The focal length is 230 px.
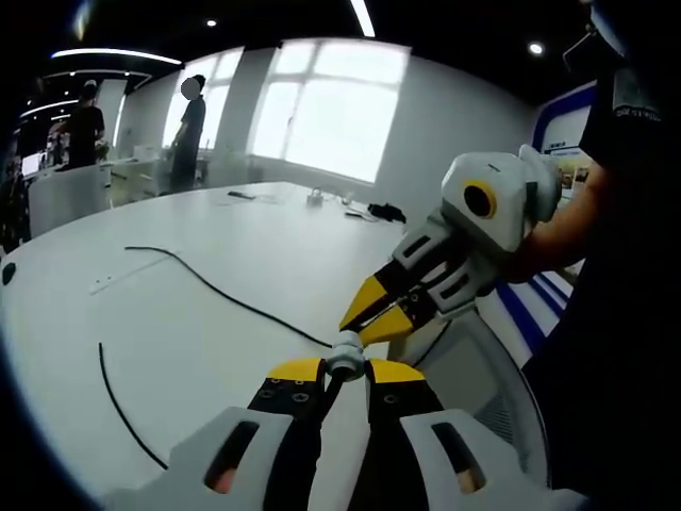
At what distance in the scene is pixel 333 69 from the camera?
77.62 inches

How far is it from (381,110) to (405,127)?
337 millimetres

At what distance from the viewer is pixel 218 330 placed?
0.329 meters

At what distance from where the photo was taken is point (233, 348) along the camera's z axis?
30.7 centimetres

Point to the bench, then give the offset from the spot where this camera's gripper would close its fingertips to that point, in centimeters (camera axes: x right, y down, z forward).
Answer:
[192,234], offset (-49.6, -13.4, 48.9)

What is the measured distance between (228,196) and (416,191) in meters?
1.773

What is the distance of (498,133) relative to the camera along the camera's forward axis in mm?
1638

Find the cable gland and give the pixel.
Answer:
(344, 352)

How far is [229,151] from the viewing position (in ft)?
8.847

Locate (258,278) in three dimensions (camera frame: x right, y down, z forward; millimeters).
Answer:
(-206, 48, 508)

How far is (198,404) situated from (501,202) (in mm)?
373

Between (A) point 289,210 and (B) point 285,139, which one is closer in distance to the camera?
(A) point 289,210

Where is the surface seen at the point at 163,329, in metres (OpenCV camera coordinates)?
(-0.308, 0.121, 0.276)

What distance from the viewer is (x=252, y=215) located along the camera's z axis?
0.916 meters

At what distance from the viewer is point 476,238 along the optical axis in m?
0.156

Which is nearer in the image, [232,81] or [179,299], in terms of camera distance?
[179,299]

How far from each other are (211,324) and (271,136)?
2.826 meters

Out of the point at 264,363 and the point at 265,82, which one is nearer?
the point at 264,363

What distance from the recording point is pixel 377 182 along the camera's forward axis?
7.452 ft
